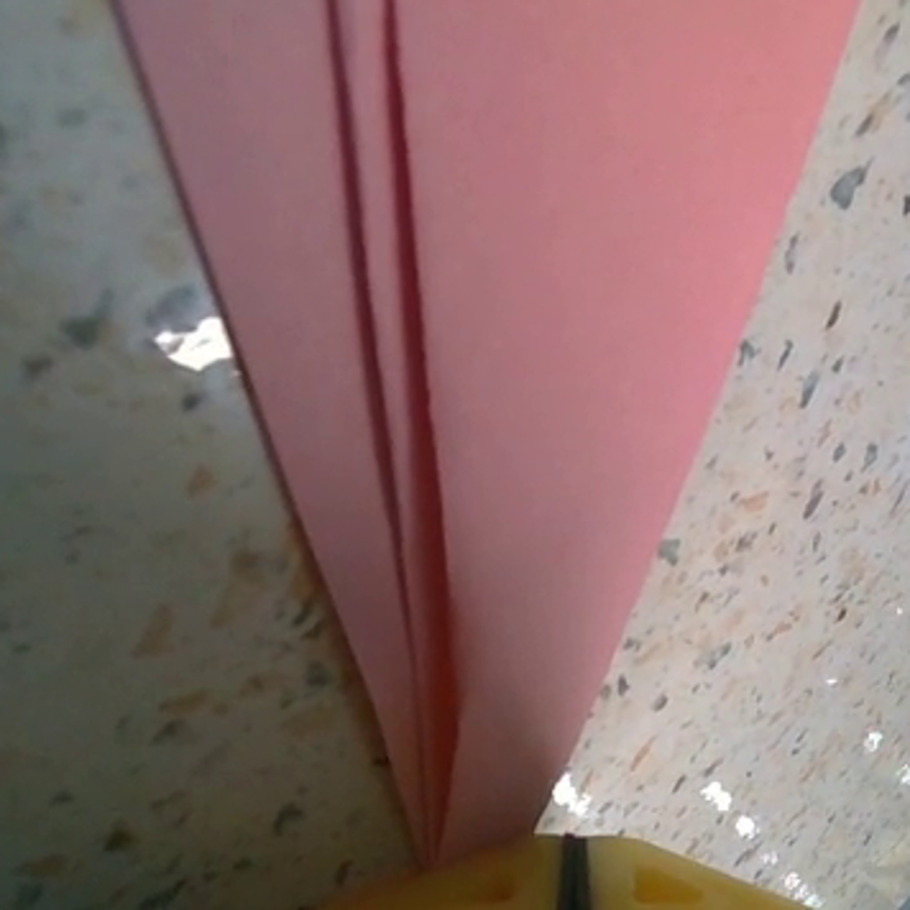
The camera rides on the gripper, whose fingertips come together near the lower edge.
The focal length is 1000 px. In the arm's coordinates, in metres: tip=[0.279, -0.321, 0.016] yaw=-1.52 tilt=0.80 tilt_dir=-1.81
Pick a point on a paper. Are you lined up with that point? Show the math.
Paper: at (489, 144)
Where the gripper would land, going straight down: (533, 848)
Error right in the picture ~ -0.003 m
Error up in the picture ~ 0.068 m
Picture right, in the arm's axes = (cos(yaw), sin(yaw)) = (cos(-1.52), sin(-1.52)) = (0.051, -0.999)
Picture up, in the arm's axes = (-sin(yaw), cos(yaw)) = (0.999, 0.051)
Move = error right * picture right + error up * picture up = -0.003 * (0.051, -0.999) + 0.068 * (0.999, 0.051) = (0.068, 0.006) m
Goal = tip + move = (0.279, -0.321) + (0.068, 0.006) = (0.347, -0.315) m
Length of the move = sqrt(0.068**2 + 0.006**2) = 0.068 m
Lined up (within 0.02 m)? 0.068 >= 0.02, so no
